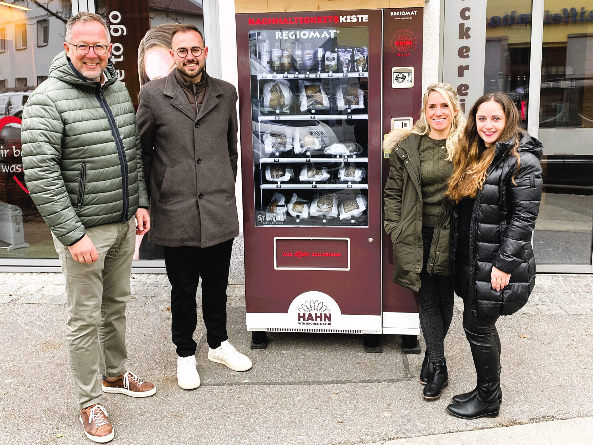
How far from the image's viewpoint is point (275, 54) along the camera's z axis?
3.62m

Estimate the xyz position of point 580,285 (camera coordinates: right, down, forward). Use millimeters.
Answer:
(2651, 591, 4984)

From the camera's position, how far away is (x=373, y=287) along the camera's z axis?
3.67 m

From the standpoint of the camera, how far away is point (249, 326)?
150 inches

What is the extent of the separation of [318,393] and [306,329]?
23.2 inches

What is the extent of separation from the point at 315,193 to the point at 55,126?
1906mm

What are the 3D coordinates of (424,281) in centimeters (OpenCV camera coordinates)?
(78, 36, 324)

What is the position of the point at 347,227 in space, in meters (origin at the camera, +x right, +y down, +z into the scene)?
(0.35, 0.03, 3.63)

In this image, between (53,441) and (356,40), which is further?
(356,40)

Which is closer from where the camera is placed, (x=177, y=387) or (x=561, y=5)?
(x=177, y=387)

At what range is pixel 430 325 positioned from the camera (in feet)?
10.7

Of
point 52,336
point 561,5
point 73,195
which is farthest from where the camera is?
point 561,5

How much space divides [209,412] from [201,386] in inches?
12.5

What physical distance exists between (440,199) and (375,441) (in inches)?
54.9

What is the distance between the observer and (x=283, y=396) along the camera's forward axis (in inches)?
129

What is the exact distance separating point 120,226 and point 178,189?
1.40 ft

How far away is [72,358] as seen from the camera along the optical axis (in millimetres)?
2881

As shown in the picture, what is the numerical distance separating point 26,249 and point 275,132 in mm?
3624

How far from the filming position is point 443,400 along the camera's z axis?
3.17 meters

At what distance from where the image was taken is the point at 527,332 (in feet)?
13.4

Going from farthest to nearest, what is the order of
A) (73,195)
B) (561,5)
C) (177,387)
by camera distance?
(561,5)
(177,387)
(73,195)

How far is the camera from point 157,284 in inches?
208

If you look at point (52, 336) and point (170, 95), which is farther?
point (52, 336)
